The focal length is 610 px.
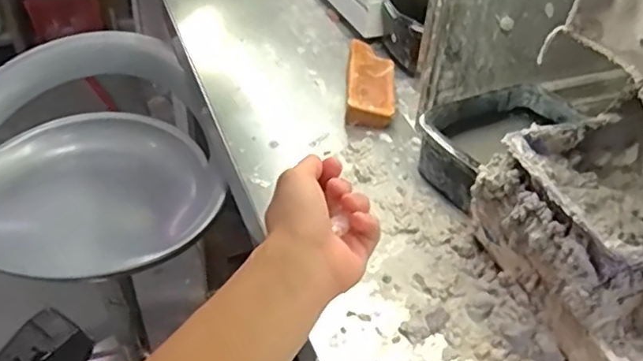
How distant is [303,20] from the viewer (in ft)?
3.146

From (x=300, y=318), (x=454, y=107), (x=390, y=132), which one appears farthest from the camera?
(x=390, y=132)

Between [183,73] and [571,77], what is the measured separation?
0.583m

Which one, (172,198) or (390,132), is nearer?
(390,132)

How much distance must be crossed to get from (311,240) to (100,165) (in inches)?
28.21

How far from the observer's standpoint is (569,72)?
0.806 metres

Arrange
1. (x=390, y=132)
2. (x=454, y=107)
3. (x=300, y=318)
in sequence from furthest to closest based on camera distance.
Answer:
(x=390, y=132) → (x=454, y=107) → (x=300, y=318)

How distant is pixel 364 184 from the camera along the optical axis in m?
0.651

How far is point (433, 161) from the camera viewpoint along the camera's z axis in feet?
2.098

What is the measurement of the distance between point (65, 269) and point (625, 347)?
69.3 cm

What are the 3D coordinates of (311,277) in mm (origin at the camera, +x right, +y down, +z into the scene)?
(-5, 55, 342)

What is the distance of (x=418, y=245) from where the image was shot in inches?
23.04

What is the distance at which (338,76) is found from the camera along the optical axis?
2.721ft

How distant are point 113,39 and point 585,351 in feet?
2.721

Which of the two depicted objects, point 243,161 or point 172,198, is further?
point 172,198

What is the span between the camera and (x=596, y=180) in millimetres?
546

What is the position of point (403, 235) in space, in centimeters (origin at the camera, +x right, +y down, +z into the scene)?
(8.1, 5.4, 59.4)

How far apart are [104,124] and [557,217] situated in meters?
0.785

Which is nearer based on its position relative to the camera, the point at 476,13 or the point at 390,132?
the point at 476,13

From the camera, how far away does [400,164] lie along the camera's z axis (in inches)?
27.05

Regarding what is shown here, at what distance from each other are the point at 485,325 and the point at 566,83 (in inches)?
17.04

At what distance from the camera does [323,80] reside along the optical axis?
0.812m

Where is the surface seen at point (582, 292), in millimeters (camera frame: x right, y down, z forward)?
(192, 82, 437)
